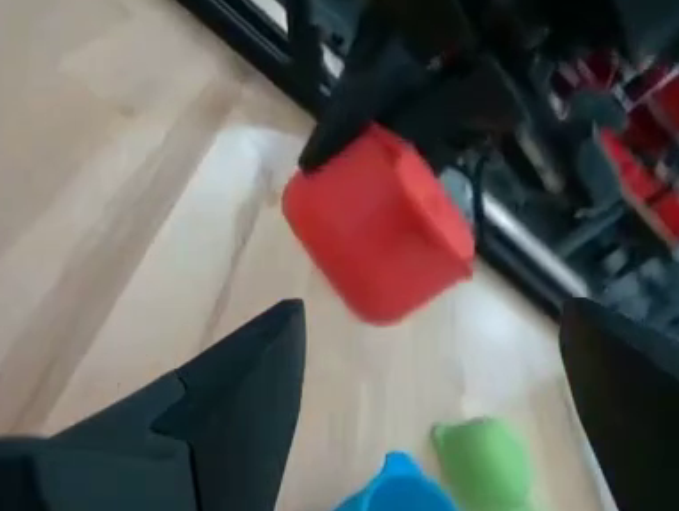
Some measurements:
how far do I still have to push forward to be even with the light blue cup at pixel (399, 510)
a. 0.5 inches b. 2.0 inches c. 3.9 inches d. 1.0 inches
c
